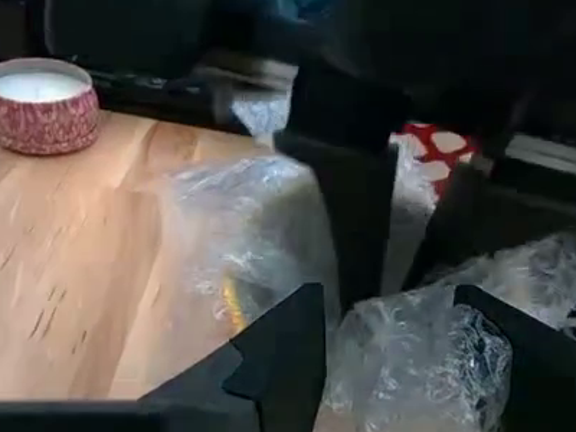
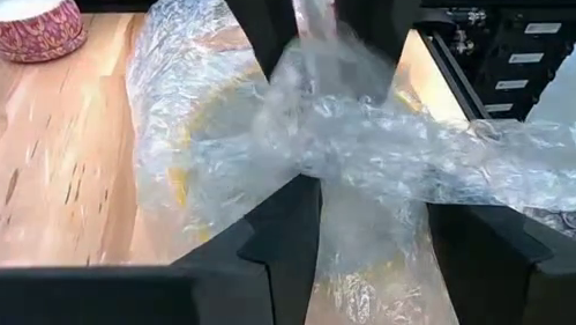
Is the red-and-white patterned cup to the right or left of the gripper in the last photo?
Left
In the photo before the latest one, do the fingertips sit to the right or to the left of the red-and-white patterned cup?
Right
